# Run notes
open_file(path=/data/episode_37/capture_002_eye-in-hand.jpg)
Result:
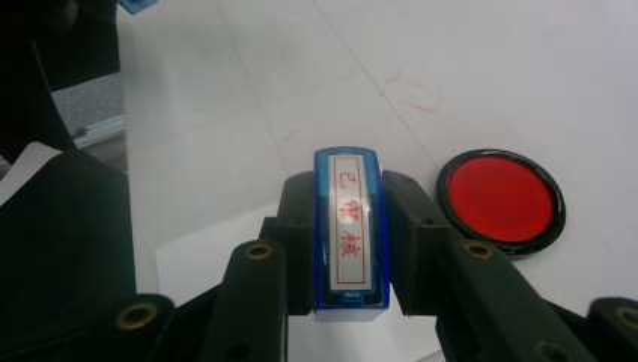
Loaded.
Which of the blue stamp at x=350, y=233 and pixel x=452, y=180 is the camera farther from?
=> pixel x=452, y=180
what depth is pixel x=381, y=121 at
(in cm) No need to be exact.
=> 24
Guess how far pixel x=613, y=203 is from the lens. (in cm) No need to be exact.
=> 19
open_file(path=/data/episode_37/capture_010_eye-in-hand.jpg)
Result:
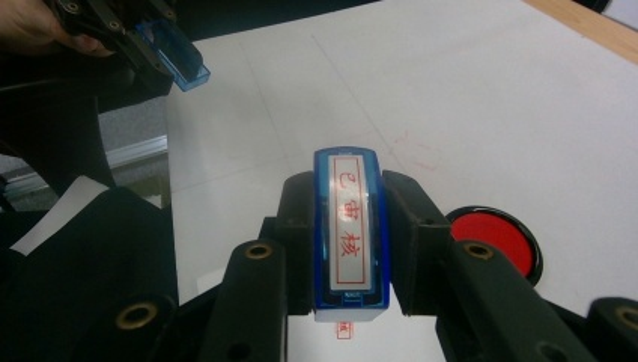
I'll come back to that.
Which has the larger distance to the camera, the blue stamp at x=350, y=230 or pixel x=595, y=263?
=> pixel x=595, y=263
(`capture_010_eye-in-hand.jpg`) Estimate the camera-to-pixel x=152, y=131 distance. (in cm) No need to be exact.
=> 138
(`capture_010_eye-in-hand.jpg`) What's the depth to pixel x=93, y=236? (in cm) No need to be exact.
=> 29
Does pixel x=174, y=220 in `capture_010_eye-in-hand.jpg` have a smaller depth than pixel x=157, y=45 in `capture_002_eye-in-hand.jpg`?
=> Yes.
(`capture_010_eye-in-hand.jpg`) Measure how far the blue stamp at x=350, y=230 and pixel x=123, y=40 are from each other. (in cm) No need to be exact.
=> 22
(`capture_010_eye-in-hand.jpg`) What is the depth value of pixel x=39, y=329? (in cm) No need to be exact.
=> 24
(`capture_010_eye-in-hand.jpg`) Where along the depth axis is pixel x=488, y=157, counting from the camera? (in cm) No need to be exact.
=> 29
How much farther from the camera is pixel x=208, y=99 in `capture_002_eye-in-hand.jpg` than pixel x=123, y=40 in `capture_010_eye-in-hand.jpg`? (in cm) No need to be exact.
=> 5
